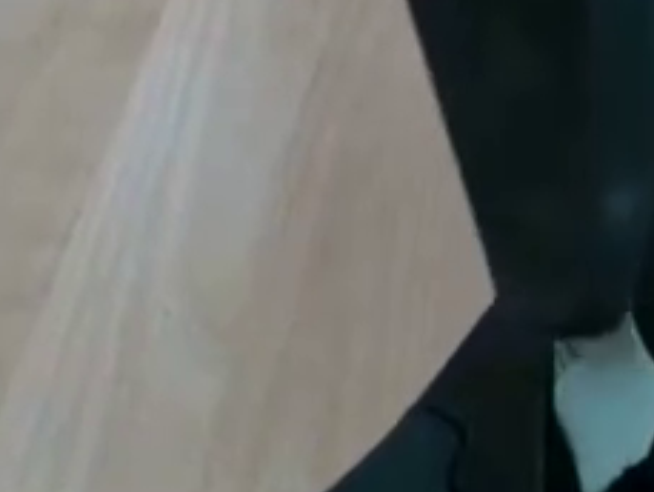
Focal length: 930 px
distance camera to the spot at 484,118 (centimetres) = 8
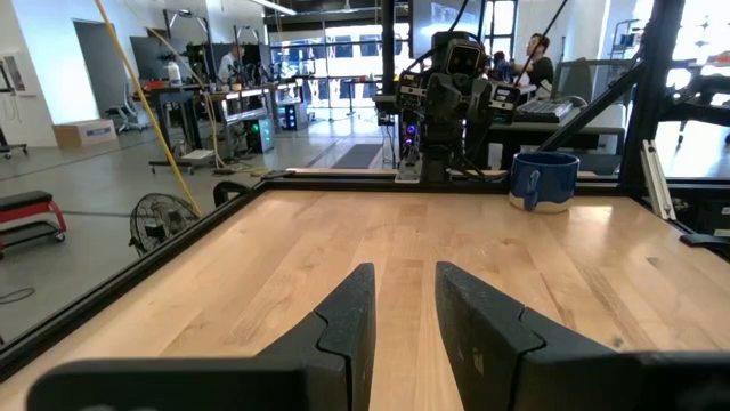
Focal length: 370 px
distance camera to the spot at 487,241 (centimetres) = 53
